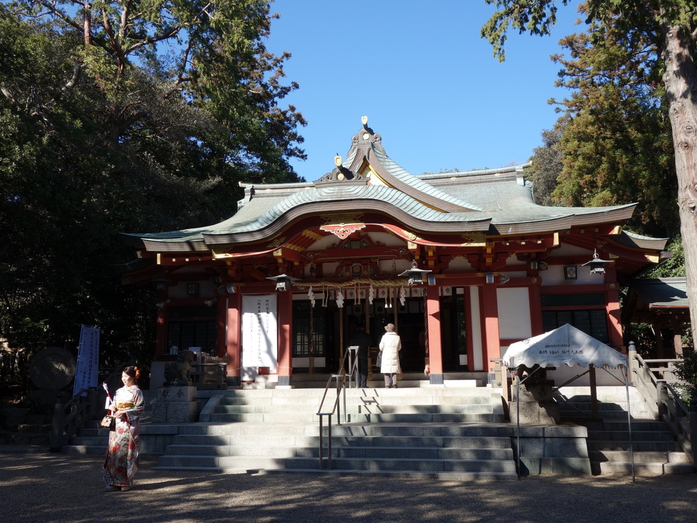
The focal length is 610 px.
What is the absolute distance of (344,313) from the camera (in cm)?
1574

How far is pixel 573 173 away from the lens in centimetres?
2256

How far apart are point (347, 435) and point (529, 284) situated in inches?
241

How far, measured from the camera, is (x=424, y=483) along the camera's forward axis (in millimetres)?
7864

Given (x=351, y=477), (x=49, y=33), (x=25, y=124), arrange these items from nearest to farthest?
1. (x=351, y=477)
2. (x=25, y=124)
3. (x=49, y=33)

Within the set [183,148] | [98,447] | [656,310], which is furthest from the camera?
[183,148]

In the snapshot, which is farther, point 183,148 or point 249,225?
point 183,148

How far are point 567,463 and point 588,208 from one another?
20.6 ft

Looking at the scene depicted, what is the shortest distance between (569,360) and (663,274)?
1449 centimetres

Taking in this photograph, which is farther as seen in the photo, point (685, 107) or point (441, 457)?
point (685, 107)

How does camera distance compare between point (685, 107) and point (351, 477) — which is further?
point (685, 107)

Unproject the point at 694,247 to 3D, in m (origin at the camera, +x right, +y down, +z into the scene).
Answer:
(6.45, -0.26, 11.50)

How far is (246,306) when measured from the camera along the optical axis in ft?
46.0

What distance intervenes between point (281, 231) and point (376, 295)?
2842 millimetres

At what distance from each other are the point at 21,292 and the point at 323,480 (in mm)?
11035

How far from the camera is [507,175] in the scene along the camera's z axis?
55.3ft

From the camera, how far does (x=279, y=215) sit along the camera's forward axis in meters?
12.7

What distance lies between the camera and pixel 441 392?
11163 mm

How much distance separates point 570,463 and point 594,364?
1441 millimetres

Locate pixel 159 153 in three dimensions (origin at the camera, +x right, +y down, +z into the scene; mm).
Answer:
(-7425, -4236, 23562)

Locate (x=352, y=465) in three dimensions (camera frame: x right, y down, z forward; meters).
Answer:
(0.05, 2.90, 8.61)

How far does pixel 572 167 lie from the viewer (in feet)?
74.9

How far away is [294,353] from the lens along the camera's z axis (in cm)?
1550
